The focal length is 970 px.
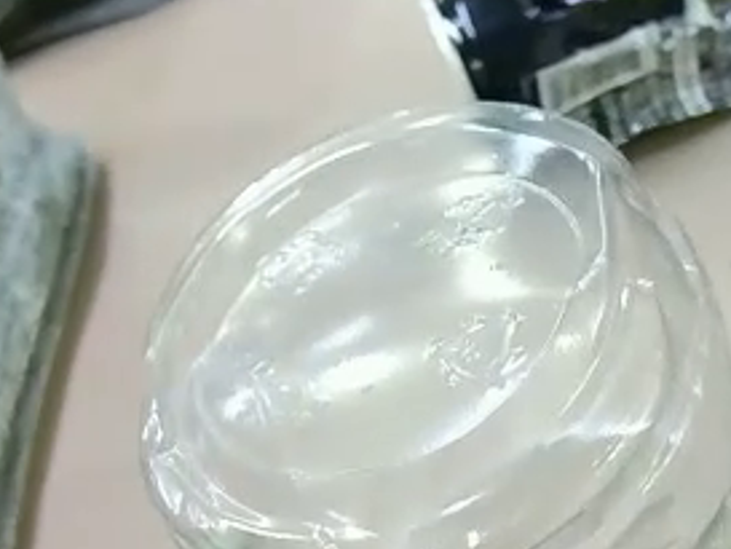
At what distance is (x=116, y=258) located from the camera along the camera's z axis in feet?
0.913

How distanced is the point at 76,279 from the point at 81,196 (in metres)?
0.026

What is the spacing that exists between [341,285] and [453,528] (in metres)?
0.031

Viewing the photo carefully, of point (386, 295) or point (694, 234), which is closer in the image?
point (386, 295)

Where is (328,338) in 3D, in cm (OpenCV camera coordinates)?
(-0.4, 0.7, 10.2)

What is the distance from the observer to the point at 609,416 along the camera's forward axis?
0.089m

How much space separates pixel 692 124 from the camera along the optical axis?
0.230 meters

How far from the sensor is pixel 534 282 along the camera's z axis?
9.8cm

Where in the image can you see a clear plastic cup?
(485, 461)

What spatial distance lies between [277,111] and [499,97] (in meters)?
0.100

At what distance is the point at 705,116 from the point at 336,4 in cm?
13.8

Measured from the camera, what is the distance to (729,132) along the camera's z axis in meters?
0.224

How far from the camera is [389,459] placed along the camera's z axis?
0.300ft

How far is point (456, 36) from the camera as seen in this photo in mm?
207

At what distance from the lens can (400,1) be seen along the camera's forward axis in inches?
12.07

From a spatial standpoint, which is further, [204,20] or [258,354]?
[204,20]

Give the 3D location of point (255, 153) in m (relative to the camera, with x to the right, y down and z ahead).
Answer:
(-0.032, -0.035, 0.285)

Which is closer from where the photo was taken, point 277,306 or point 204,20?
point 277,306
